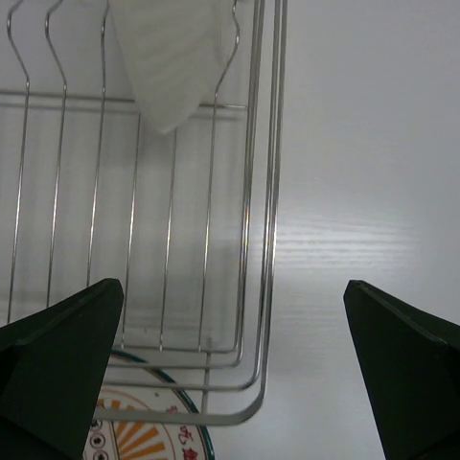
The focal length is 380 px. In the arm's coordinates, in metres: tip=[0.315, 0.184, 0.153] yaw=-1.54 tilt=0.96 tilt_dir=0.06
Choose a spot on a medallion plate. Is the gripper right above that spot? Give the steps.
Medallion plate: pixel (146, 433)
Where the gripper would land: (238, 280)
Gap right in the image ~ -0.076 m
Gap up in the image ~ -0.123 m
Image right, in the arm's axes = (cos(yaw), sin(yaw)) = (cos(-1.54), sin(-1.54)) = (0.031, -1.000)
Image up, in the arm's axes = (-sin(yaw), cos(yaw)) = (1.000, 0.031)
Move = gap right * image right + gap up * image up = -0.076 * (0.031, -1.000) + (-0.123) * (1.000, 0.031) = (-0.125, 0.072) m
Target = tip + move = (0.315, 0.184) + (-0.125, 0.072) = (0.190, 0.256) m
Distance to move = sqrt((-0.125)**2 + 0.072**2) = 0.144 m
Lined up (within 0.02 m)? 0.144 >= 0.02, so no
